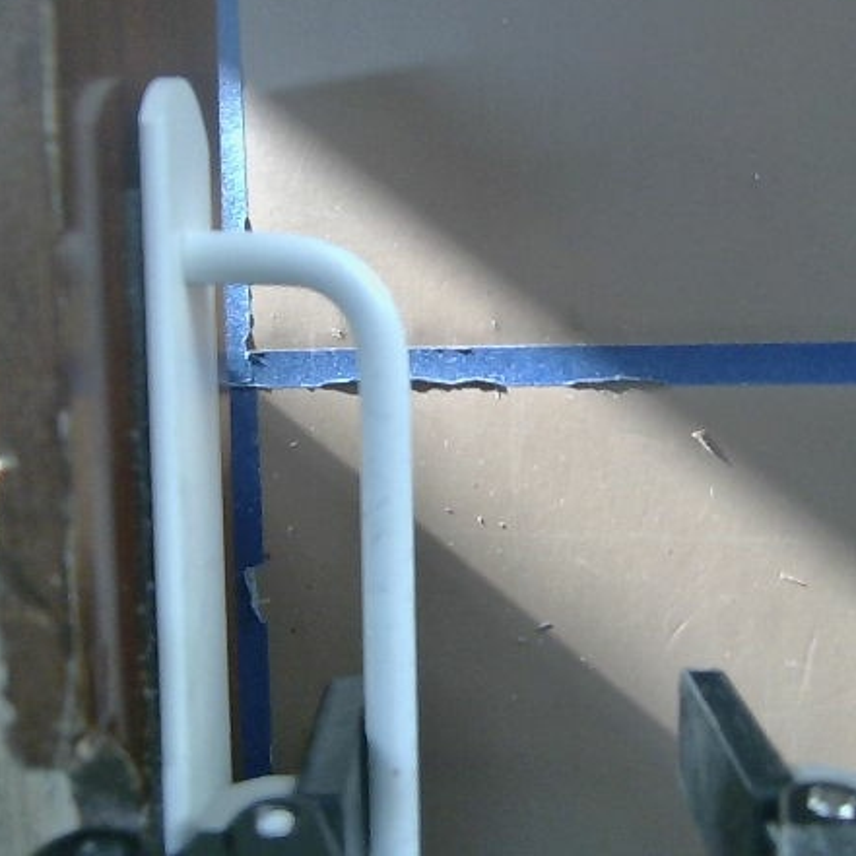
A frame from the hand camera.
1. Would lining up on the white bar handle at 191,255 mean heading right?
Nope.
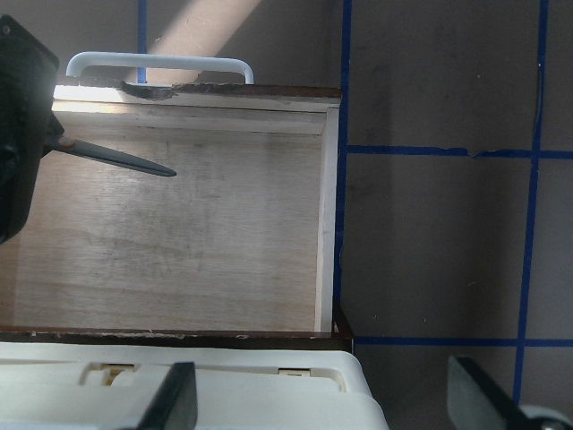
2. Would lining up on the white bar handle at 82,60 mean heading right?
Nope.
